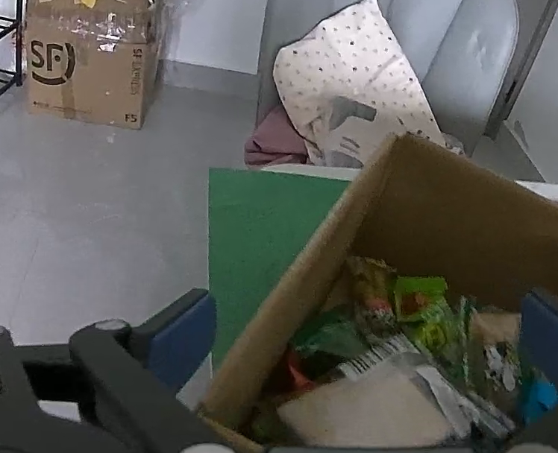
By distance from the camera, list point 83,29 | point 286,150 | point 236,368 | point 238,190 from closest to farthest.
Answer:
point 236,368 < point 238,190 < point 286,150 < point 83,29

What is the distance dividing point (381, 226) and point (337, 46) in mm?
640

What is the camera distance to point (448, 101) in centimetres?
98.0

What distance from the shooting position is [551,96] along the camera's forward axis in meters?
1.773

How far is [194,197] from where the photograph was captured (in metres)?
1.482

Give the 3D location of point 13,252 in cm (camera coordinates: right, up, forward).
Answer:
(-62.3, -7.2, 119.6)

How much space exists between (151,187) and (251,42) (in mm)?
651

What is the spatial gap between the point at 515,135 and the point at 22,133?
1.740 meters

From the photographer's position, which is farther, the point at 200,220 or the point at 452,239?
the point at 200,220

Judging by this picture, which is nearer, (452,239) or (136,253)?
(452,239)

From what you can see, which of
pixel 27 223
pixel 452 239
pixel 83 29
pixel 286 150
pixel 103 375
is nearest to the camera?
pixel 103 375

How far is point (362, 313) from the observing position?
0.938 feet

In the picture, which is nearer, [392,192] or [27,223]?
[392,192]

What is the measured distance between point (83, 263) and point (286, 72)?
2.244ft

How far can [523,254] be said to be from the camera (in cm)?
28.8

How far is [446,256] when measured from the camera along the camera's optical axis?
31.1 cm

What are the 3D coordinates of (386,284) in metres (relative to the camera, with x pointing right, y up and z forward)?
(0.058, -0.033, 0.304)

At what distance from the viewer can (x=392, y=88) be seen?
92.8cm

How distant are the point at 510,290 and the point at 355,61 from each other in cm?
67.6

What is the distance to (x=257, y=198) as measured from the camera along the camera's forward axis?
1.265 feet

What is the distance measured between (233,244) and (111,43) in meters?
1.302

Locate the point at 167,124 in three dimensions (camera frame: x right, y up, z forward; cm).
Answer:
(-35.5, 31.1, 170.7)

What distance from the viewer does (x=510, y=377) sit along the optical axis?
0.704ft
